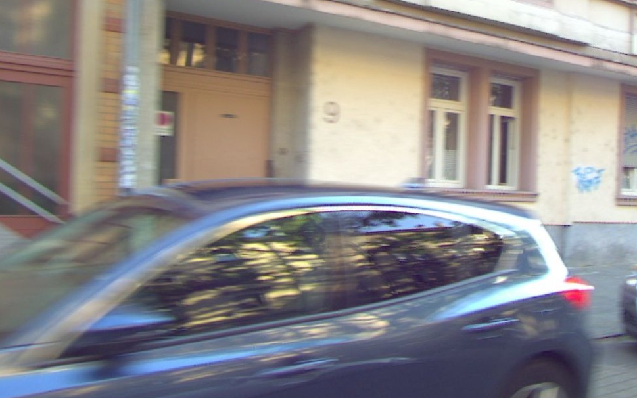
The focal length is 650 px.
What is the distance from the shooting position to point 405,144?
937cm

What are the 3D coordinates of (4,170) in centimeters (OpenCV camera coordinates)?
(-328, -29, 700)

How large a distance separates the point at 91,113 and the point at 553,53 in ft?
22.3

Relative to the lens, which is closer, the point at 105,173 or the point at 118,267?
the point at 118,267

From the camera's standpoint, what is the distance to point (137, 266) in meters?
3.57

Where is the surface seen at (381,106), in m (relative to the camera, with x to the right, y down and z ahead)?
(0.90, -1.26, 9.16)

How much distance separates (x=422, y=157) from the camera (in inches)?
373

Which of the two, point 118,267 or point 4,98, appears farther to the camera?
point 4,98

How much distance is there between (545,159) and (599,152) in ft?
4.26

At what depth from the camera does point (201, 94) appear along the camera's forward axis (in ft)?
28.0

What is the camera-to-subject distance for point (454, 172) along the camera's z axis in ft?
33.9

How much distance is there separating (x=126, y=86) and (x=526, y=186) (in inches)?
261

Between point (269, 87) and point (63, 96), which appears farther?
point (269, 87)

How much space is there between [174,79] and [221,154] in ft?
3.61

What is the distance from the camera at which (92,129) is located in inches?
283

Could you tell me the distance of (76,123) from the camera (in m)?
7.06

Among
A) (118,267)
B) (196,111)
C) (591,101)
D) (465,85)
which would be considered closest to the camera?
(118,267)

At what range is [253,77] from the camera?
892 cm

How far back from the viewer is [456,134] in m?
10.3

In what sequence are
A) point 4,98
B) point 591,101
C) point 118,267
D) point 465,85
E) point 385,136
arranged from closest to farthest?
point 118,267, point 4,98, point 385,136, point 465,85, point 591,101

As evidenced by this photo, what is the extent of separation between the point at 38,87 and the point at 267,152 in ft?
9.86

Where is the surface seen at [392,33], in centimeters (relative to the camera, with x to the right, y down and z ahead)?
(107, -228, 920)

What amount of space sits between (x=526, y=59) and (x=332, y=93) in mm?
3837
